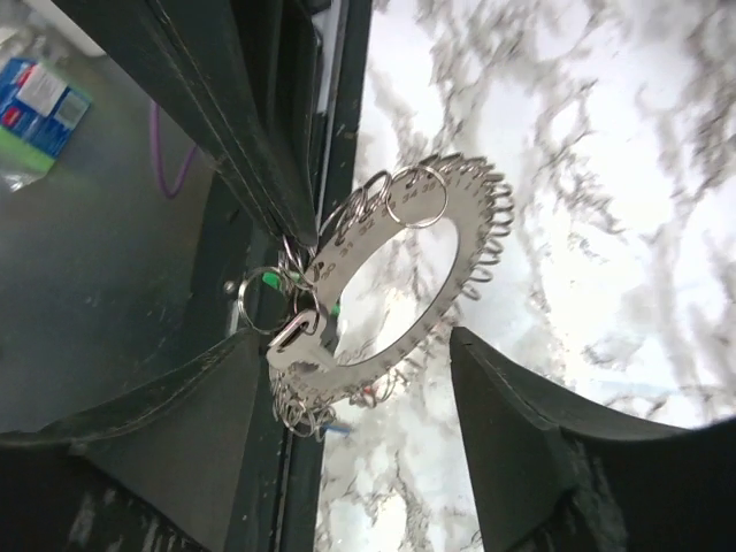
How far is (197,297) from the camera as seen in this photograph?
0.446m

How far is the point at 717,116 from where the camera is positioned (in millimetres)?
357

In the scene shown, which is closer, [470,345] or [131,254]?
[470,345]

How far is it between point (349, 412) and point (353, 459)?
3.6 centimetres

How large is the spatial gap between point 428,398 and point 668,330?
0.180m

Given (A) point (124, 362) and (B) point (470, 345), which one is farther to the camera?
(A) point (124, 362)

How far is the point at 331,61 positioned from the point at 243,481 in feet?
1.430

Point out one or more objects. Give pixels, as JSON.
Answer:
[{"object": "keyring", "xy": [449, 246]}]

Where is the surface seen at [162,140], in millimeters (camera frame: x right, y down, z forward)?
(-250, -165, 537)

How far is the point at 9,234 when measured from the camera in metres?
0.566

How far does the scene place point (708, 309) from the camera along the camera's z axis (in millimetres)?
316

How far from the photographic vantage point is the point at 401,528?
0.329 m

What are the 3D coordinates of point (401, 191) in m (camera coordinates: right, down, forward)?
(0.011, -0.031, 0.160)

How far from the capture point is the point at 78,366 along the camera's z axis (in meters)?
0.464

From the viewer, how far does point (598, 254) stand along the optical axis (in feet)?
1.149

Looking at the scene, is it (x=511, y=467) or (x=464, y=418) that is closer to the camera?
(x=511, y=467)

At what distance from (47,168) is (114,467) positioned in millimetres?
661

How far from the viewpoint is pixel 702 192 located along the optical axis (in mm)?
342
